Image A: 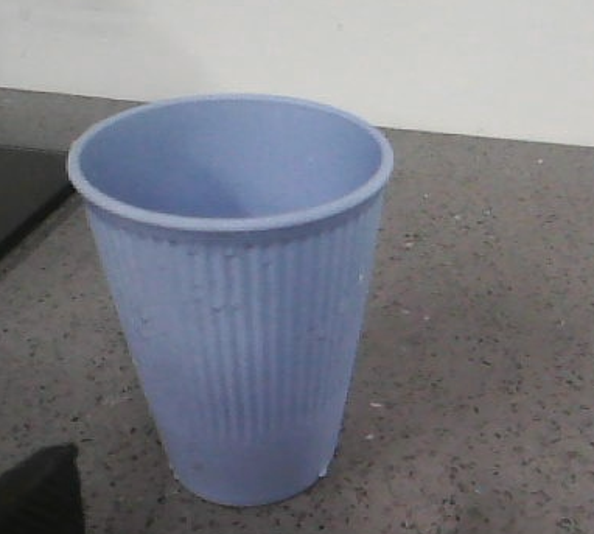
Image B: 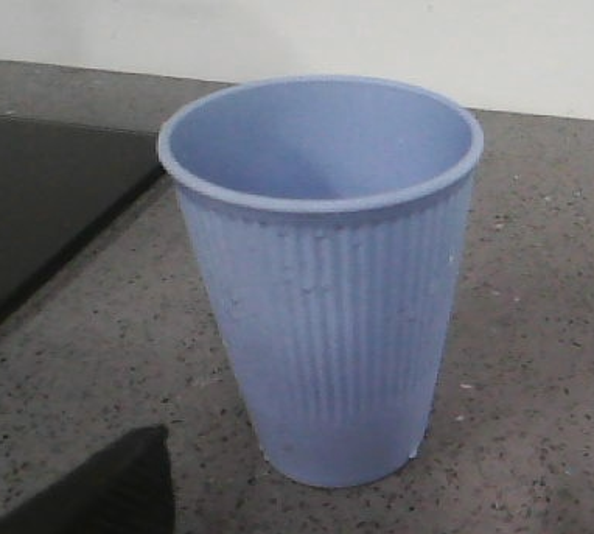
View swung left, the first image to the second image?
yes
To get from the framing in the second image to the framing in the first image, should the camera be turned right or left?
right
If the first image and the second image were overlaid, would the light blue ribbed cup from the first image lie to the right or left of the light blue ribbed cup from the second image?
left
